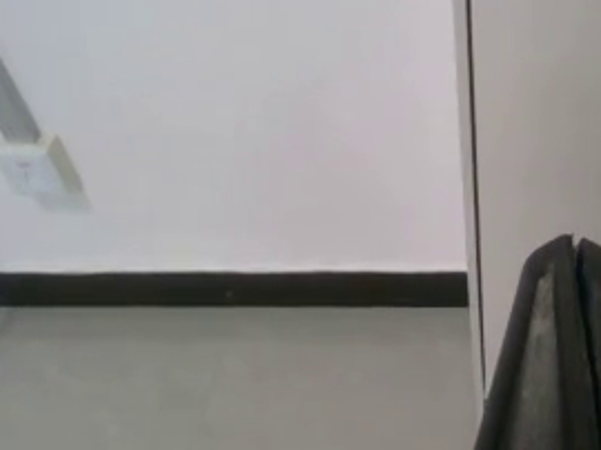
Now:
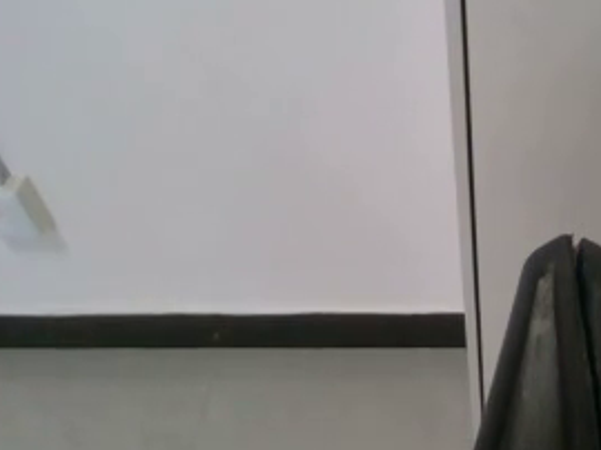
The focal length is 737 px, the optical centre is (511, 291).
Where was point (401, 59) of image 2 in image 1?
[408, 22]
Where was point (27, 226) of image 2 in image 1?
[56, 183]
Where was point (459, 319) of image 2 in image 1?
[462, 280]
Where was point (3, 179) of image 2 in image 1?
[35, 137]
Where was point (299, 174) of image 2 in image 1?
[311, 134]
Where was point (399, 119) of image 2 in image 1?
[405, 80]
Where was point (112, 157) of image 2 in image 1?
[137, 116]
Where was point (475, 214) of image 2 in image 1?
[476, 147]
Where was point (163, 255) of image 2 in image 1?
[182, 213]
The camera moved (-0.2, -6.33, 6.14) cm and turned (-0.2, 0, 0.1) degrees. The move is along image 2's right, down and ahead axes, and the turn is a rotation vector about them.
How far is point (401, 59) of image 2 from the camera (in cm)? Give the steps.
In image 1: (408, 22)
Lens distortion: small
Corrected for the turn = (408, 22) rotated by (0.2, 0, -0.1) degrees = (407, 19)
Disparity in y = 19 − 59 = -40 px
Pixels from centre = 19 − 291 = -272 px
Depth = (focal length × move down − pixels from centre × move ahead) / disparity = (737 × (-6.33) − (-272) × 6.14) / (-40) = (-4665.21 − (-1670.08)) / (-40) = -2995.13 / (-40) = 74.9 cm
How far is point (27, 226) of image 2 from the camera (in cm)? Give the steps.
In image 1: (56, 183)
Lens distortion: small
Corrected for the turn = (56, 183) rotated by (0.2, 0, -0.1) degrees = (56, 181)
Disparity in y = 181 − 226 = -45 px
Pixels from centre = 181 − 291 = -110 px
Depth = (focal length × move down − pixels from centre × move ahead) / disparity = (737 × (-6.33) − (-110) × 6.14) / (-45) = (-4665.21 − (-675.4)) / (-45) = -3989.81 / (-45) = 88.7 cm
